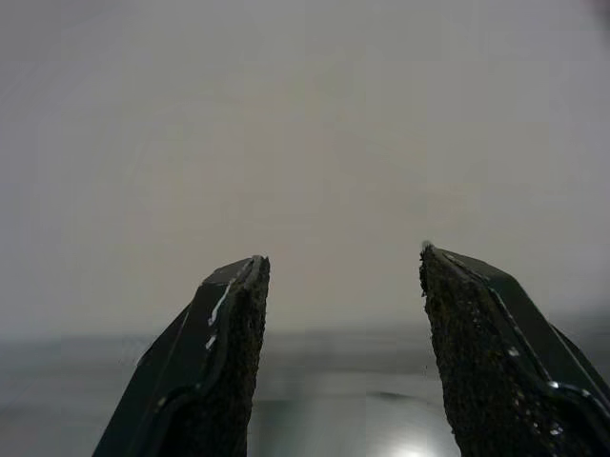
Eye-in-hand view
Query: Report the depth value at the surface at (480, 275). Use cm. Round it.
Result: 7cm
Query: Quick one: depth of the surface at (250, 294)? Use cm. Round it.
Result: 8cm
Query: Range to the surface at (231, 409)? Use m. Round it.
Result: 0.07m
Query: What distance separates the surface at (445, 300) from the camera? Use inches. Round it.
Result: 3in
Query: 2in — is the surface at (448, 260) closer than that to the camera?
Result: No
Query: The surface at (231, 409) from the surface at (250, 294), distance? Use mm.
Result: 23mm
